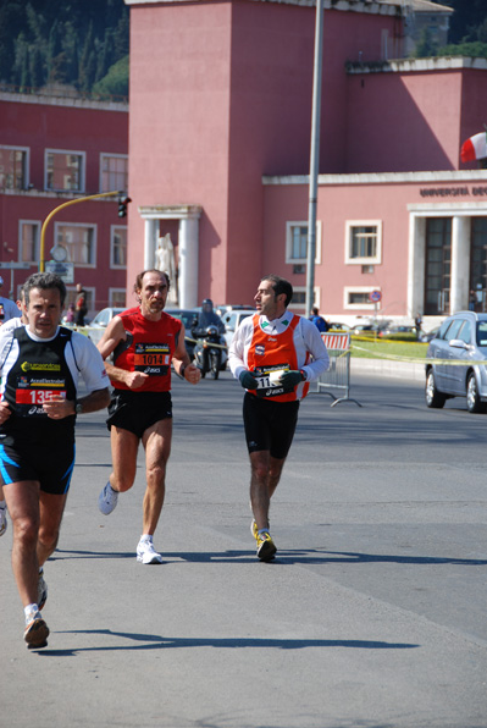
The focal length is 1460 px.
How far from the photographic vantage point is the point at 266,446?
32.6ft

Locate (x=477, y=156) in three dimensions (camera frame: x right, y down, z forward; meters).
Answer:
(10.26, -9.06, 64.00)

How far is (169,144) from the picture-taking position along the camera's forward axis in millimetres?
68061

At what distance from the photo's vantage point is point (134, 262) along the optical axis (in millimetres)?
70810

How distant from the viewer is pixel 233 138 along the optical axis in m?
66.2

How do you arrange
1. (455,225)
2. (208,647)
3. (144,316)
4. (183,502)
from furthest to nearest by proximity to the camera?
1. (455,225)
2. (183,502)
3. (144,316)
4. (208,647)

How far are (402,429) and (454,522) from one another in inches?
362

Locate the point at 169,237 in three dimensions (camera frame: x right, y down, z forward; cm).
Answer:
(-346, -587, 6787)

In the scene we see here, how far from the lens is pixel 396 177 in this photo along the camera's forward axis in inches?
2489

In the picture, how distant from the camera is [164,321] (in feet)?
32.0

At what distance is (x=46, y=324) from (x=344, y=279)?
5738 cm

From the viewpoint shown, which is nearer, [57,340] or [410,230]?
[57,340]

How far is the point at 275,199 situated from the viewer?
6700 centimetres

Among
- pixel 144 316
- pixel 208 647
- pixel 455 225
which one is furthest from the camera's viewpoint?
pixel 455 225

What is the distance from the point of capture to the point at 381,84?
229 feet

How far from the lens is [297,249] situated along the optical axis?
217ft

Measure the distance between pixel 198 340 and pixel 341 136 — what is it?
4044 centimetres

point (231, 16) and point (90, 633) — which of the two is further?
point (231, 16)

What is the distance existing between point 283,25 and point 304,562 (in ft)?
198

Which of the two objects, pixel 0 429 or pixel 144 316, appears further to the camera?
pixel 144 316

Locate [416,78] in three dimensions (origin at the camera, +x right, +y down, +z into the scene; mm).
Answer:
(8123, -13358, 68503)

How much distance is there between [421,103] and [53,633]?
63405mm

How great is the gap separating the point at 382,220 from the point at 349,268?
2.52m
